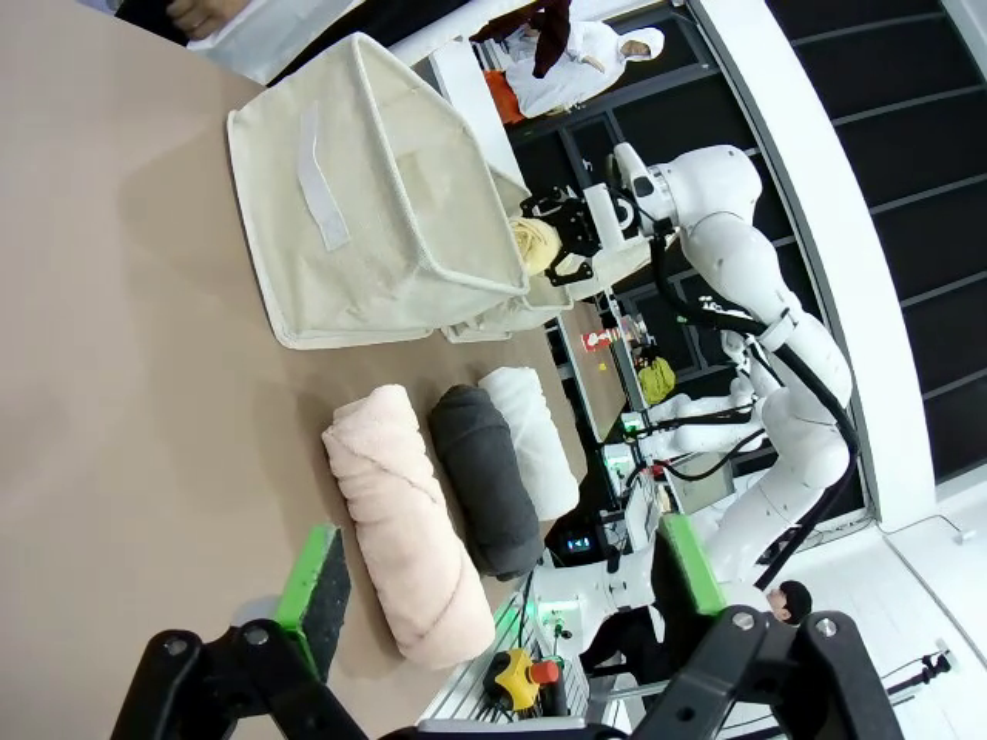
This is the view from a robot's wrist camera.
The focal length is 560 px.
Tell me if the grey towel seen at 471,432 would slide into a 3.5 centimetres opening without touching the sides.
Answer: no
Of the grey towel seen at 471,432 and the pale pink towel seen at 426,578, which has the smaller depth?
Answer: The pale pink towel is nearer.
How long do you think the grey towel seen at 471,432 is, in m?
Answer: Best guess, 0.207 metres.
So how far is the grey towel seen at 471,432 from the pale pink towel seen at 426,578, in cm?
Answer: Roughly 19.6 centimetres.
